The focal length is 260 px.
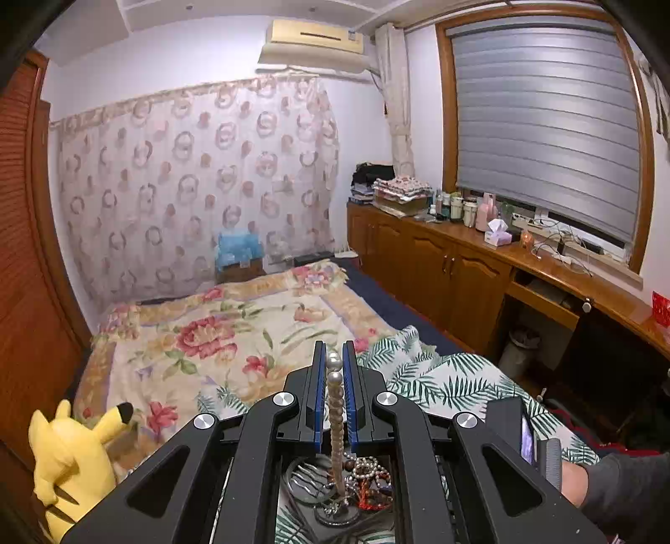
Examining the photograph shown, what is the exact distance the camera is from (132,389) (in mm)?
631

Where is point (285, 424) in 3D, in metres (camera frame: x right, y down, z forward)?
(-0.015, 0.042, 0.069)

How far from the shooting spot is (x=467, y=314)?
1345 mm

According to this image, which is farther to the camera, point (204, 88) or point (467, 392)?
point (204, 88)

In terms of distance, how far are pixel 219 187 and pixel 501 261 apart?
6.104ft

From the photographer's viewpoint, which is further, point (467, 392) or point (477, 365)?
point (477, 365)

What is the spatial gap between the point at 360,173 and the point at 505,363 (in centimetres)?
180.5

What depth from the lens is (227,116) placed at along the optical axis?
1444 millimetres

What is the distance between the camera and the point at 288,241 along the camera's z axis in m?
2.056

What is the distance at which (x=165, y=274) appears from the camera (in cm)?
166.3

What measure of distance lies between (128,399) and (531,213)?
7.235ft

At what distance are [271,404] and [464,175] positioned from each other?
199.6 cm

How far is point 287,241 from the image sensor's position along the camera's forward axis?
2053 mm

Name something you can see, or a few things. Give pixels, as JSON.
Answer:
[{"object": "long pearl necklace", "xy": [335, 401]}]

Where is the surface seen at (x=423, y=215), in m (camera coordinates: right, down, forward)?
(0.605, -0.472, 1.634)

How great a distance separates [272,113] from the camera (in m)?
1.582

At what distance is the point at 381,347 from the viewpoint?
752 mm
